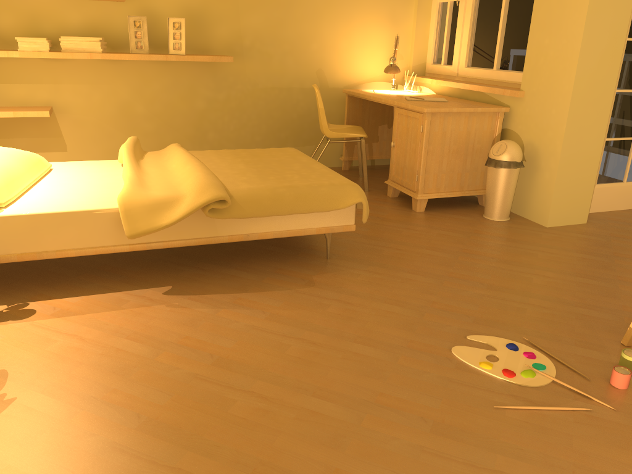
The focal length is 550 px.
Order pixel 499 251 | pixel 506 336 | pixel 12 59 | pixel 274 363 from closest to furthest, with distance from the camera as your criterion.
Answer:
pixel 274 363 → pixel 506 336 → pixel 499 251 → pixel 12 59

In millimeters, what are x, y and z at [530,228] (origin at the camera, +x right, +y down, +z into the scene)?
(1413, -59, 3606)

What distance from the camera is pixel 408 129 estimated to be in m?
3.86

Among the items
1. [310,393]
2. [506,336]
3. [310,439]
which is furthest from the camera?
[506,336]

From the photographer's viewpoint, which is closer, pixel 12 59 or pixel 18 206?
pixel 18 206

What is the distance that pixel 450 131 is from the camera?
376 cm

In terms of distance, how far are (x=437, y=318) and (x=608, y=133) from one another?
2366 mm

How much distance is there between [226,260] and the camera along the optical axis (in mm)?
2904

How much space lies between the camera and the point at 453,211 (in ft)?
12.8

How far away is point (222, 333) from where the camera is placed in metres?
2.18

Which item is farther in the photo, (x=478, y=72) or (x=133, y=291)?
(x=478, y=72)

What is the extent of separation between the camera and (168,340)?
2.12 metres

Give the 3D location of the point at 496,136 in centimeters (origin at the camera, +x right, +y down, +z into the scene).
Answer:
(128, -72, 388)

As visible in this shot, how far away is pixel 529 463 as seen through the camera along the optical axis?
5.12 ft

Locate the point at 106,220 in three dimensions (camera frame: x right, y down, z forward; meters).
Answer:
(-0.93, -0.07, 2.43)

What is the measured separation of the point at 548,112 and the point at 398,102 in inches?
39.6

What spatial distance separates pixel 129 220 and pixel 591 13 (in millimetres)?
2839

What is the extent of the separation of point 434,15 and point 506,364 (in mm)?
3741

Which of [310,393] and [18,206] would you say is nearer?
[310,393]

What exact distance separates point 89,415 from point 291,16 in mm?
3762

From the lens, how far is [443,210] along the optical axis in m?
3.93

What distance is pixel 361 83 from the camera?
4.97 metres

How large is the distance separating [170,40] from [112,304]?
98.6 inches
